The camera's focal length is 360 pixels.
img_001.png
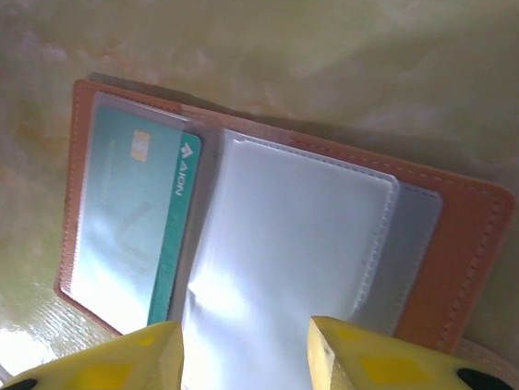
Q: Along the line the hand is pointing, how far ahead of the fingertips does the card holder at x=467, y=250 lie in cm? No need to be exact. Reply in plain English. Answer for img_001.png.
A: Estimated 1 cm.
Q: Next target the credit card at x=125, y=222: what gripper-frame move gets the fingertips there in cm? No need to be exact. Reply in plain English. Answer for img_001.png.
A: Travel 5 cm left, 0 cm up and 6 cm forward.
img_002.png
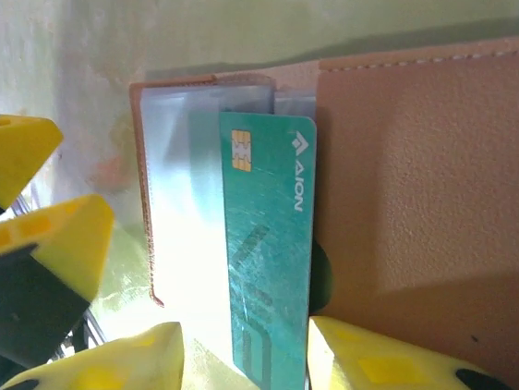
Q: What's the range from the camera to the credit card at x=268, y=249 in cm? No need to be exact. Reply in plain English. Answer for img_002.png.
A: Roughly 10 cm from the viewpoint.
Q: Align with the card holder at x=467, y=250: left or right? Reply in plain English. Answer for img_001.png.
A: Should be right.
